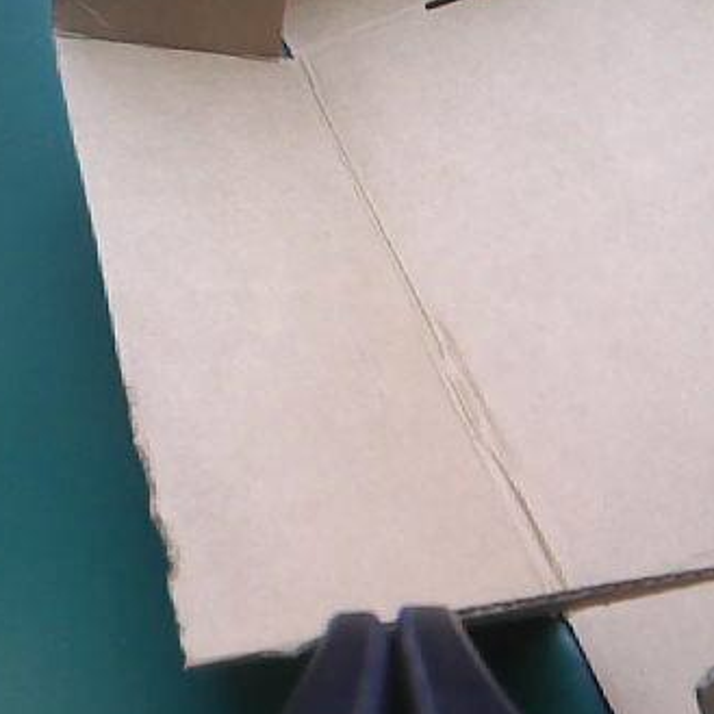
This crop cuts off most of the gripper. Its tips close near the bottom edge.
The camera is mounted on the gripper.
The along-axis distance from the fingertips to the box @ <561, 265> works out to 0.24 m.
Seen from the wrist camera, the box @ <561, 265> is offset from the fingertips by 0.06 m to the right.
